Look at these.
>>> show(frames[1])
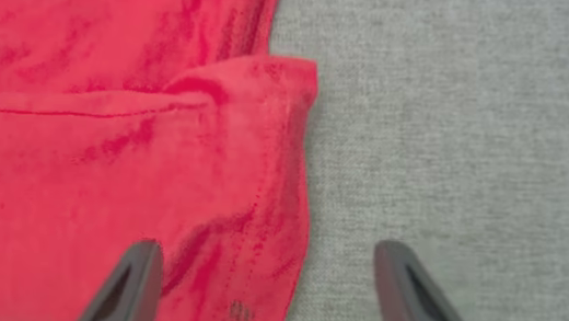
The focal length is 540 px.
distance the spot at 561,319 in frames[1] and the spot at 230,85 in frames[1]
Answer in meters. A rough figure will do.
0.12m
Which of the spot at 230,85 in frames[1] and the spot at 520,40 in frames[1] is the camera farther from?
the spot at 520,40 in frames[1]
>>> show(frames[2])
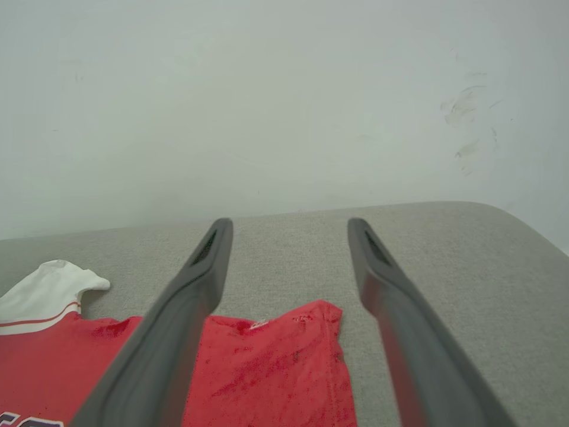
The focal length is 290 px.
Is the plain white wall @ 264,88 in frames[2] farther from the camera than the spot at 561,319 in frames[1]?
yes
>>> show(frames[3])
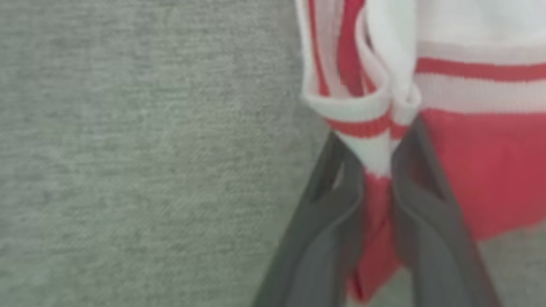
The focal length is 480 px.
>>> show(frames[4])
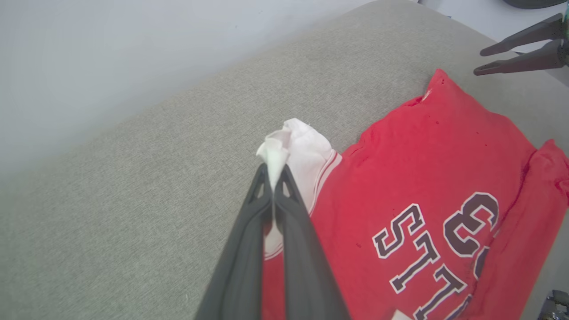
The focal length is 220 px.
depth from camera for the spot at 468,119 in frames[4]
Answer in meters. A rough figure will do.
0.30m
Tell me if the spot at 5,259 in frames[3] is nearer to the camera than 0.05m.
no
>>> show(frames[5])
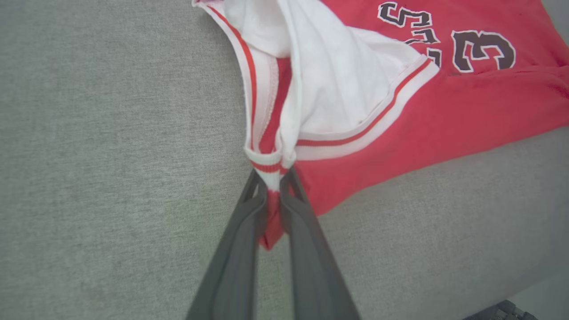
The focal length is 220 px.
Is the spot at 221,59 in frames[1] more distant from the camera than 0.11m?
yes
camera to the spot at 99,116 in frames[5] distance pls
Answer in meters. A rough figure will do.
0.15m
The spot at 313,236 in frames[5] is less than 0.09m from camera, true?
yes
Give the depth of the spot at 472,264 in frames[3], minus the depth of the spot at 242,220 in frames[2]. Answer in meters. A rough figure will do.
-0.42m
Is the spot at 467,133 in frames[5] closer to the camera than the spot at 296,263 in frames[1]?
no
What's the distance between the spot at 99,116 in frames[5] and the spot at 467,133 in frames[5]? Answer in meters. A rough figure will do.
0.29m
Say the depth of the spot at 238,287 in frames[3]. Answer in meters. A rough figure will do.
0.12m
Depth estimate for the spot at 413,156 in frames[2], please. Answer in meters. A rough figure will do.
0.60m
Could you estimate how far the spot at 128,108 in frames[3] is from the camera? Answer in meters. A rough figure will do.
0.12m
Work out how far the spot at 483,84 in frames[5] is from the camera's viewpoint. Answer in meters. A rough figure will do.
0.20m
